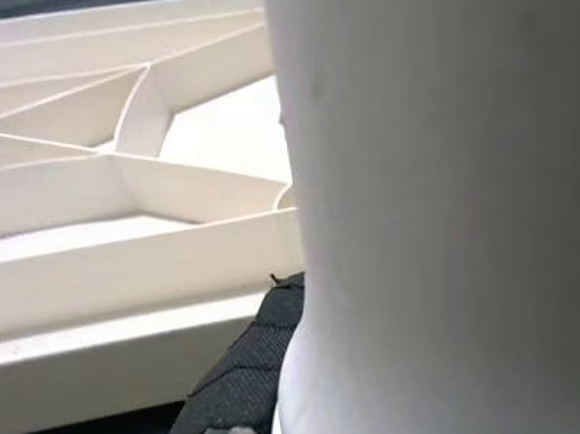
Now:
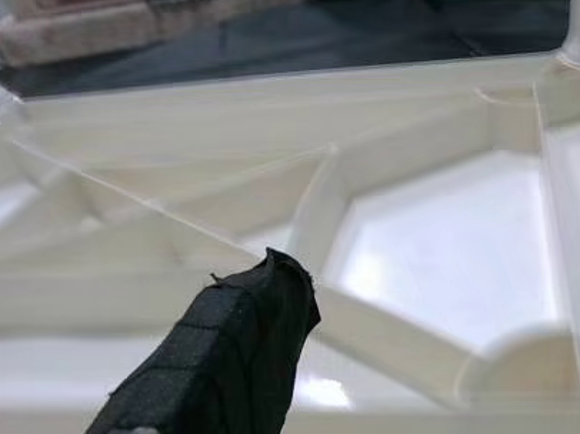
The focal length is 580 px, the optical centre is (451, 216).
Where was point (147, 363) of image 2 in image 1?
on the gripper
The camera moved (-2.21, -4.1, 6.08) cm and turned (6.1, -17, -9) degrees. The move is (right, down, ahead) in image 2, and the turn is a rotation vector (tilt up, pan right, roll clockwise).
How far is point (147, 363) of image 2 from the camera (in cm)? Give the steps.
Same point in image 1: it moves with the camera, so can't triangulate
Estimated depth: about 6.8 cm
